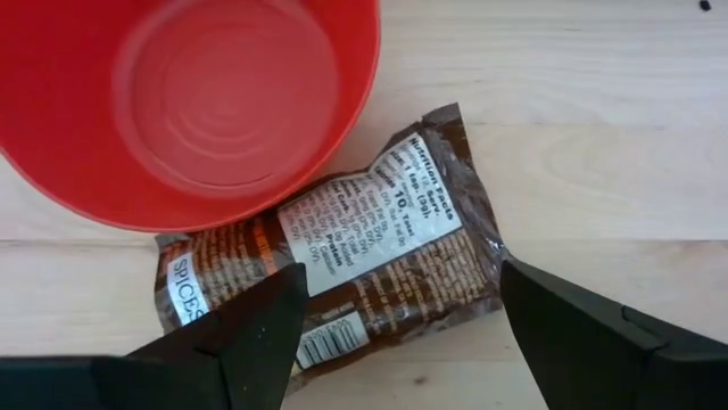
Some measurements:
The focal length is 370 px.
is the gripper right of the red bowl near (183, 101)

yes

how much to nudge the hand left or right for the brown spice packet
Answer in centimeters.

left: 0.3 centimetres

Is the brown spice packet higher or lower than the gripper's aim point in the wrist camera, and by what distance, in centimeters?

up: 0.8 centimetres

how far do the fingers have to go forward to get to the red bowl
Answer in centimeters.

~5.0 centimetres

Give the along-axis distance from the fingertip plane to the brown spice packet. Answer in centimeters.

~1.6 centimetres

